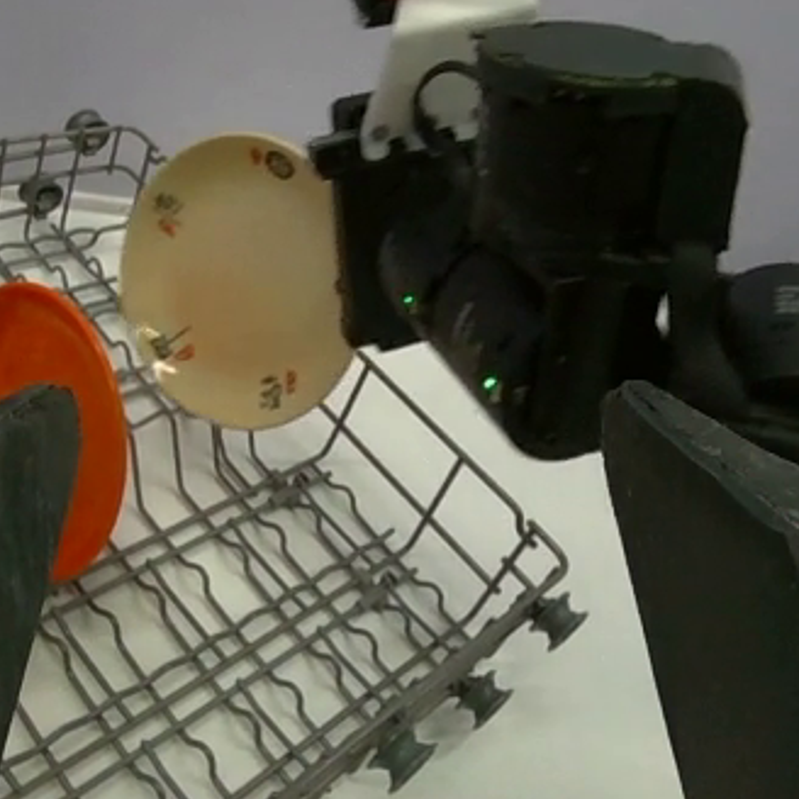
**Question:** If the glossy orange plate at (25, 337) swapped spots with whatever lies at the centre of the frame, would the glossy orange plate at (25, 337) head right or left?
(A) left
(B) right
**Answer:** (B) right

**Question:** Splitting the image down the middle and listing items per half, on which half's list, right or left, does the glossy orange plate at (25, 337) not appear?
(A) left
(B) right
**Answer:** (B) right

